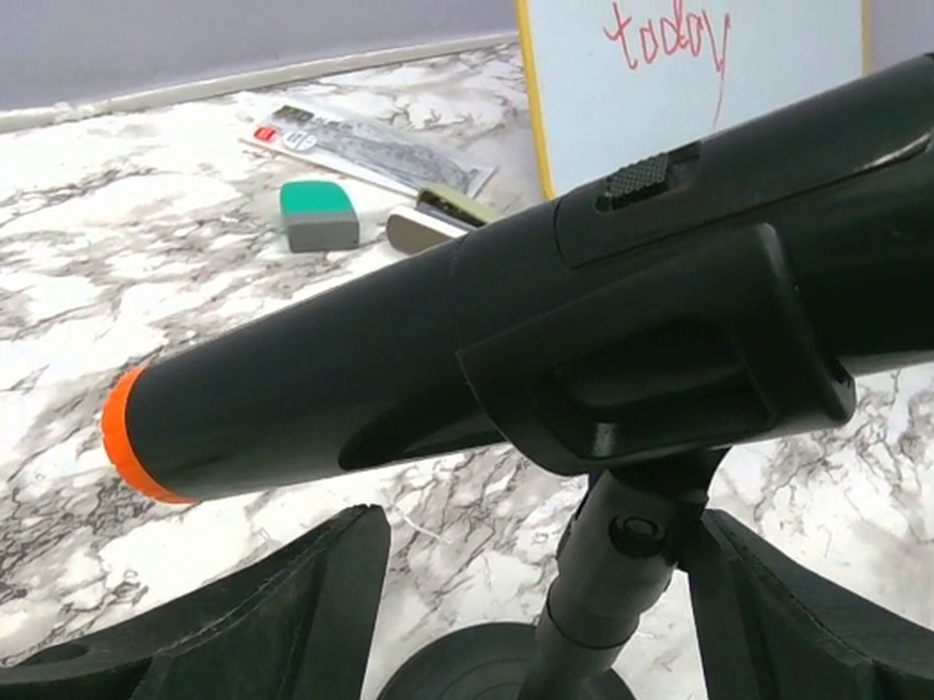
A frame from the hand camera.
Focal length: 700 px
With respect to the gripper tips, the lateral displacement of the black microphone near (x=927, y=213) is 4.5 cm right.
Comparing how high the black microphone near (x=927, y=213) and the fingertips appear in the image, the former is higher.
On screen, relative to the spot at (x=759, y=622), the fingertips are higher.
